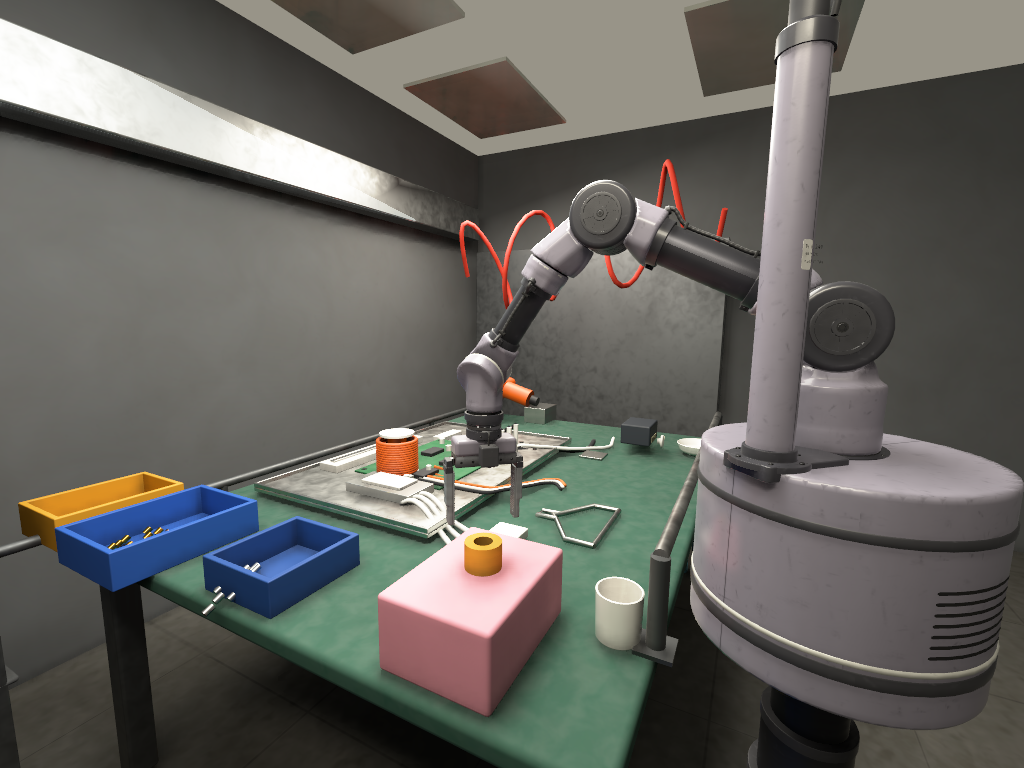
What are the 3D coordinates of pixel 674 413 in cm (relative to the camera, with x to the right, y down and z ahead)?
(113.9, 20.7, 328.7)

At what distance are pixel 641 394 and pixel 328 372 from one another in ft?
6.931

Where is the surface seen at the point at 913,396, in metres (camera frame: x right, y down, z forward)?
(2.468, 0.077, 2.884)

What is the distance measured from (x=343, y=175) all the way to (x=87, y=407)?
5.360 feet

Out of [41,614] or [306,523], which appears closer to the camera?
[306,523]

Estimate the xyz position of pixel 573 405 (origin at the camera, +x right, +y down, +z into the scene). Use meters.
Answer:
(0.476, 0.166, 3.627)

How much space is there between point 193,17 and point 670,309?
9.618 feet

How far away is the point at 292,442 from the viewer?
260.7 cm

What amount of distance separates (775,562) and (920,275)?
3.228 meters

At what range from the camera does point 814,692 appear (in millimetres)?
523

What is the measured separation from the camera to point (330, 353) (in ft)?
9.170

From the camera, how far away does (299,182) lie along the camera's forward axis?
2355 mm

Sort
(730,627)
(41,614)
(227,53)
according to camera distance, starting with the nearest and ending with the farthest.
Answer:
1. (730,627)
2. (41,614)
3. (227,53)

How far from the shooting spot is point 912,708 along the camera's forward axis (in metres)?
0.492

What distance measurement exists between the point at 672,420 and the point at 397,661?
285.3cm

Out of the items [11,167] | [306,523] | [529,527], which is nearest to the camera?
[306,523]

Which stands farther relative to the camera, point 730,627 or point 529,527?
point 529,527

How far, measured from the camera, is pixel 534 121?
128.99 inches

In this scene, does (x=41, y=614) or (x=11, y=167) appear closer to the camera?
(x=11, y=167)

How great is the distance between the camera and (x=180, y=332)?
2057 mm

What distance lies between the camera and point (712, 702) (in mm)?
1635

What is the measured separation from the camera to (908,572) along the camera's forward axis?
1.557 ft

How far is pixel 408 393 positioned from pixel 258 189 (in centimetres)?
161.3
